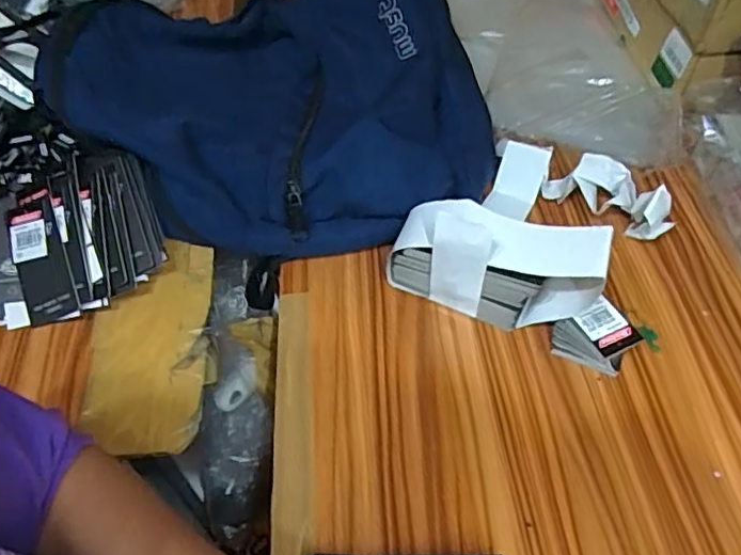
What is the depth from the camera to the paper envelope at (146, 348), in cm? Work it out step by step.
Edge pixels: (169, 240), (139, 456)
True size across the line of sight ~ 18.1 cm
Size in pixels = sqrt((169 - 139)**2 + (456 - 240)**2) = 218 px
Focal length ~ 620 px
Distance = focal length * true size / size in pixels = 620 * 18.1 / 218 = 51.5 cm
